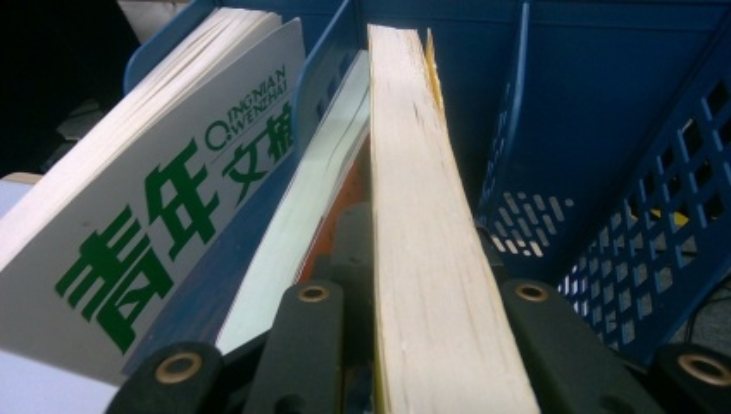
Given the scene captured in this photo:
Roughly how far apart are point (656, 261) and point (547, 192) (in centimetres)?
9.3

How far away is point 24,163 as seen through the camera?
1333 millimetres

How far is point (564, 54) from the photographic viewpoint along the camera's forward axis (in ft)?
0.60

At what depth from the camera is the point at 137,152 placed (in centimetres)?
15.0

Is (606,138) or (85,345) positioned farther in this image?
(606,138)

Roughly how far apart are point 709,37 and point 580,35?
1.98 inches

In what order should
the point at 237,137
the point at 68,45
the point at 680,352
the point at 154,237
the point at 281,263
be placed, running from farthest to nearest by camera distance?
1. the point at 68,45
2. the point at 237,137
3. the point at 154,237
4. the point at 281,263
5. the point at 680,352

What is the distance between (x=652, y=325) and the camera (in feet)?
0.56

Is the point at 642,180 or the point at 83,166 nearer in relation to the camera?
the point at 83,166

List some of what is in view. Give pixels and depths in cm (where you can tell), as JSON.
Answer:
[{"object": "thinner orange-backed book", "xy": [333, 207]}, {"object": "page block", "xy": [423, 259], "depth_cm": 7.3}]

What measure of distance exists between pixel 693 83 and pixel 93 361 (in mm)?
291

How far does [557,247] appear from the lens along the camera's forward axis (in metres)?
0.31

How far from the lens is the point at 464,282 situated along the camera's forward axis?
0.227ft

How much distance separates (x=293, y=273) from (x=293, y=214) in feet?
0.08

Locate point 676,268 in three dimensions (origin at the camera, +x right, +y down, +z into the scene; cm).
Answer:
(13.4, 2.6, 16.0)

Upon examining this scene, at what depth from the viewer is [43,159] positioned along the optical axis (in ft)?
4.62

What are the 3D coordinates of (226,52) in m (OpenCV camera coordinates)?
(-0.066, -0.074, 0.179)

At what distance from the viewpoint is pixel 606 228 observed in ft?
0.80
